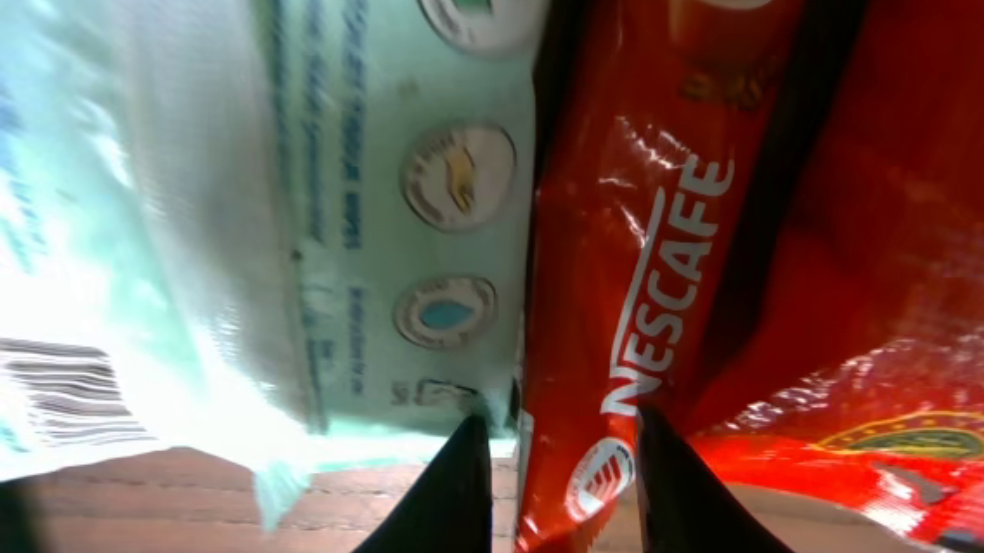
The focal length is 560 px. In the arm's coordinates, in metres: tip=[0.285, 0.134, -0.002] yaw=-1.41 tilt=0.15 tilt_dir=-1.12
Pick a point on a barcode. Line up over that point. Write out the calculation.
Barcode: at (59, 383)
Going straight down, the gripper lands at: (548, 460)
Error right in the image ≈ -0.061 m
Error up in the image ≈ 0.027 m
Image right, in the arm's axes = (cos(yaw), sin(yaw)) = (cos(-1.41), sin(-1.41)) = (0.160, -0.987)
Image up, in the arm's axes = (-sin(yaw), cos(yaw)) = (0.987, 0.160)
Move = error right × image right + error up × image up = -0.061 × (0.160, -0.987) + 0.027 × (0.987, 0.160) = (0.017, 0.065) m
Target = tip + move = (0.285, 0.134) + (0.017, 0.065) = (0.302, 0.199) m
Length of the move = √(0.017² + 0.065²) = 0.067 m
Already lined up (within 0.02 m)? 0.067 ≥ 0.02, so no
